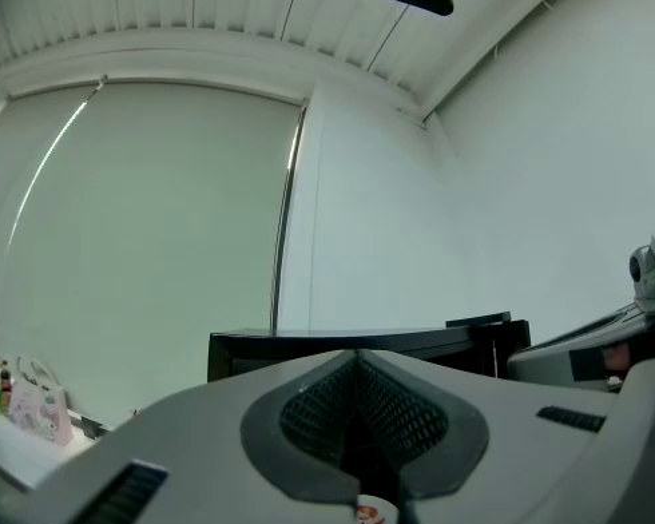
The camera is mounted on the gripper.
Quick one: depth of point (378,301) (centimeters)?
91.2 centimeters
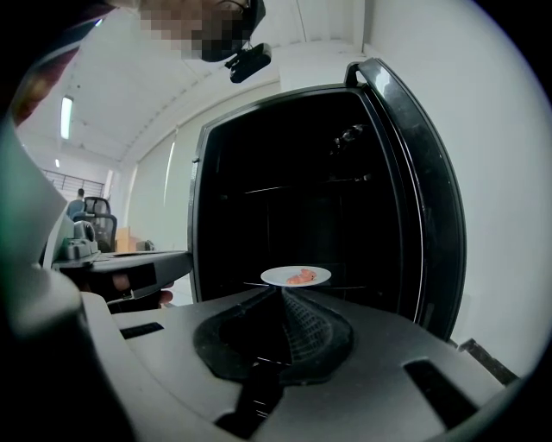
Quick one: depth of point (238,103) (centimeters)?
125.2 centimeters
